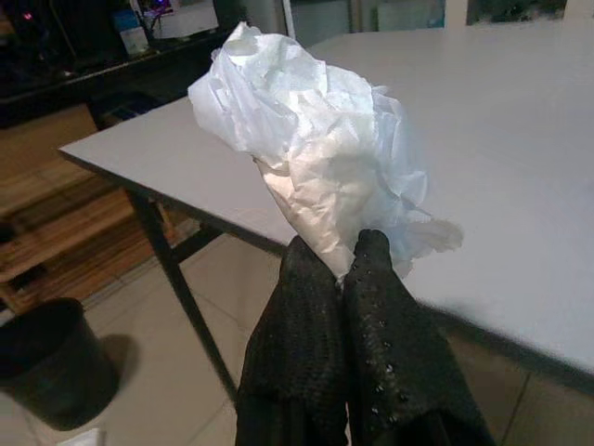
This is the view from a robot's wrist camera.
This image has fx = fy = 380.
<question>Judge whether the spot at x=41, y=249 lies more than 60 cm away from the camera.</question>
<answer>yes</answer>
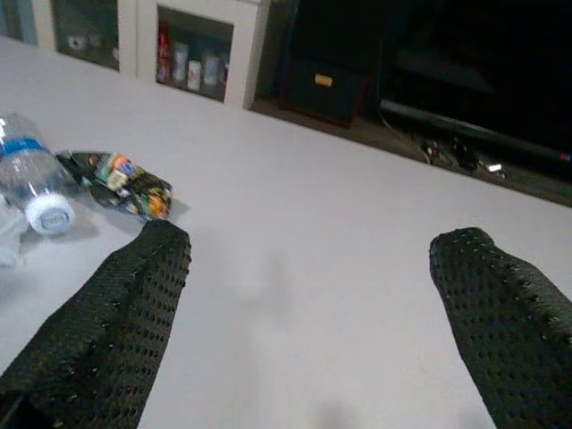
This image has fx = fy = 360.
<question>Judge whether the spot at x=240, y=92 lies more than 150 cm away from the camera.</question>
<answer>no</answer>
